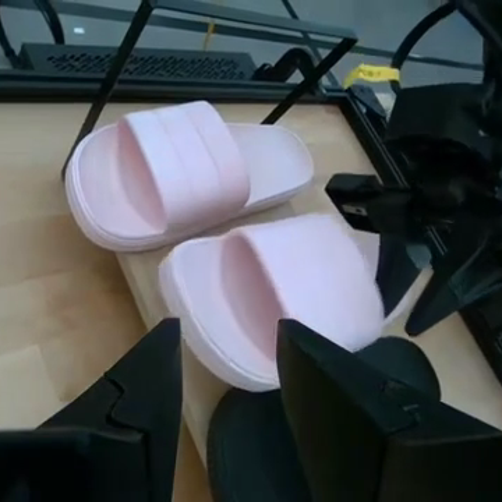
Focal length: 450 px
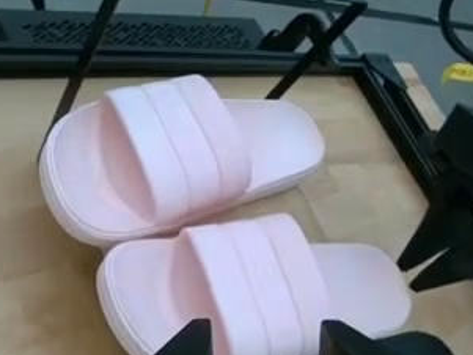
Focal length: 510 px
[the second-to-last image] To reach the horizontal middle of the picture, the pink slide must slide right.
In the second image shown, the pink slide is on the left.
